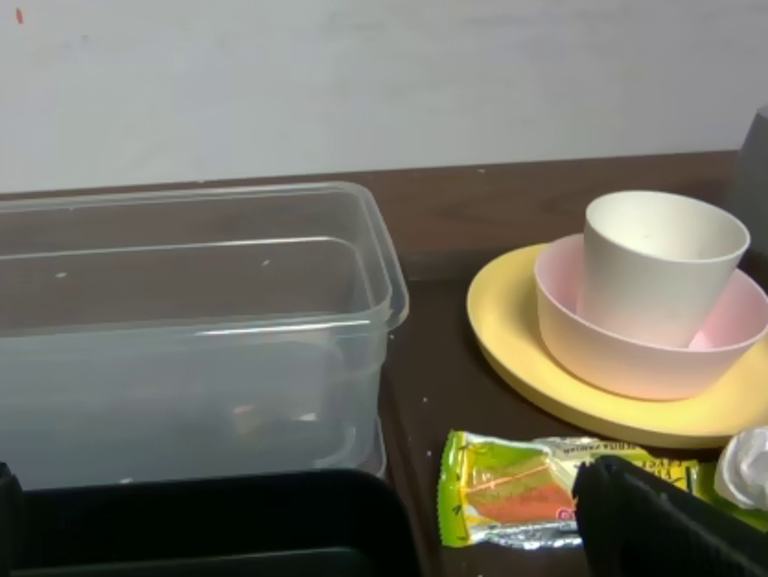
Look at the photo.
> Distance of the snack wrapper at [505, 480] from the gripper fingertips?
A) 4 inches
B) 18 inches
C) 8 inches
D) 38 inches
C
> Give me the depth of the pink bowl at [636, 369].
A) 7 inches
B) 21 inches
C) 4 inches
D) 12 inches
D
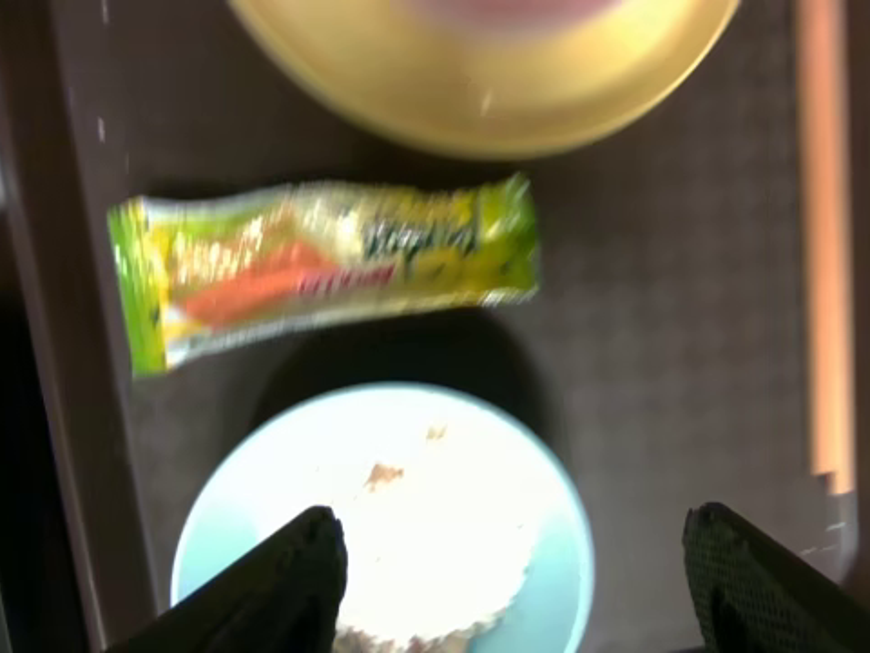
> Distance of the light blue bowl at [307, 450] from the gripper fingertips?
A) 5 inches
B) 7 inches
A
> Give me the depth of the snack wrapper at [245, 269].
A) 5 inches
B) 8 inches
B
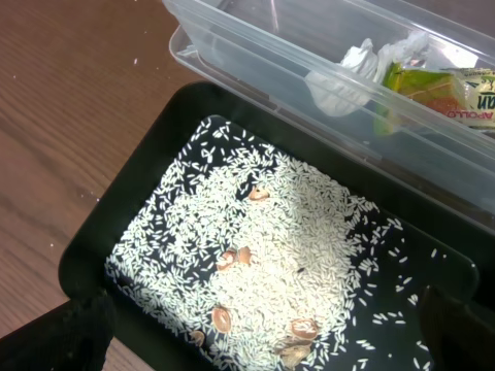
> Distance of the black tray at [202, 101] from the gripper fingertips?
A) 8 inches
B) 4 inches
A
